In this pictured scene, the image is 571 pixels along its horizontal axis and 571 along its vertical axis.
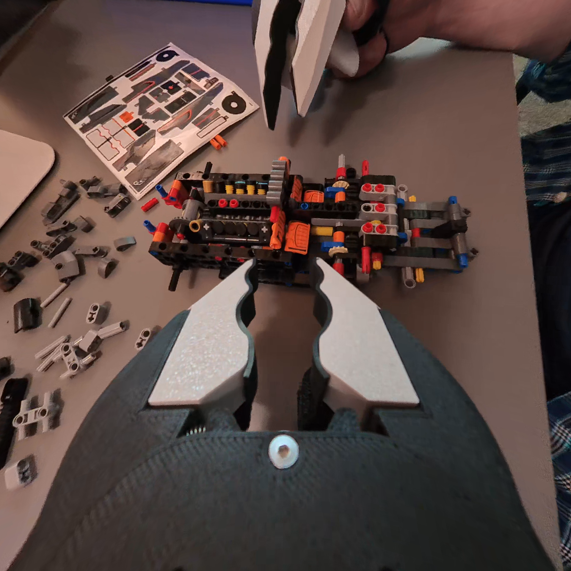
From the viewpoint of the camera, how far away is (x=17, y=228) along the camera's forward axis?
21.9 cm

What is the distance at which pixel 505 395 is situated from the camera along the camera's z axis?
5.65 inches

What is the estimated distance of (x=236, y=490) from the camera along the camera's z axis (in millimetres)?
44

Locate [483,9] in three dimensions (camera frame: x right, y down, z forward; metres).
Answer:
(0.174, -0.243, 0.211)

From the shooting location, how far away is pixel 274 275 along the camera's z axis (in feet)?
0.554

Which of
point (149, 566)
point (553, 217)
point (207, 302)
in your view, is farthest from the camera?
point (553, 217)

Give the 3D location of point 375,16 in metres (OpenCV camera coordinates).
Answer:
(0.062, -0.186, 0.166)

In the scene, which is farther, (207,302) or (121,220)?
(121,220)

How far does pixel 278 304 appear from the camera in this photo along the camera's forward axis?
0.175 meters

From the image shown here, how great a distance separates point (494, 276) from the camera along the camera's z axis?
0.167 metres

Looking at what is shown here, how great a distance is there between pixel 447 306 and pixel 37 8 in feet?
2.111

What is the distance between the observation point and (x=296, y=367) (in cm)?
15.9

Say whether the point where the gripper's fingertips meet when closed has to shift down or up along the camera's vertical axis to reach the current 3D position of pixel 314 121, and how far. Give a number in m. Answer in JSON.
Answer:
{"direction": "up", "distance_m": 0.141}

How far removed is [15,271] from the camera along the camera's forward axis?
0.201 m

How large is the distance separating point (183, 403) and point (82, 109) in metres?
0.351

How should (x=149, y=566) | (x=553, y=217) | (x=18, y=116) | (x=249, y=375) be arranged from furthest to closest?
1. (x=18, y=116)
2. (x=553, y=217)
3. (x=249, y=375)
4. (x=149, y=566)

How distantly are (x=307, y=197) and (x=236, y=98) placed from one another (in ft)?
0.487

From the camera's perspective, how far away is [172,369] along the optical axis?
0.231ft

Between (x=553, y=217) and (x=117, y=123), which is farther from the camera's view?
(x=117, y=123)

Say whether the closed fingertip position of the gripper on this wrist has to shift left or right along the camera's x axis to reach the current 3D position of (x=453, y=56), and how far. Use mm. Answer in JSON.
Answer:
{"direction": "right", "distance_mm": 167}

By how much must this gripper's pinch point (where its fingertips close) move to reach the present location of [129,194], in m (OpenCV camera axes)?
(-0.144, -0.069, 0.069)

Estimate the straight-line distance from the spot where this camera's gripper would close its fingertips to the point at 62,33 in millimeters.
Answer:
469

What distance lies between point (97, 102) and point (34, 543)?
0.361m

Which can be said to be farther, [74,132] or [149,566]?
[74,132]

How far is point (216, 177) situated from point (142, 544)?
0.189 m

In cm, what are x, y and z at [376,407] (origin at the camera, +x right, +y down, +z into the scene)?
(2.3, 3.1, 6.2)

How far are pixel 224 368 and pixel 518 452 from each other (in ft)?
0.574
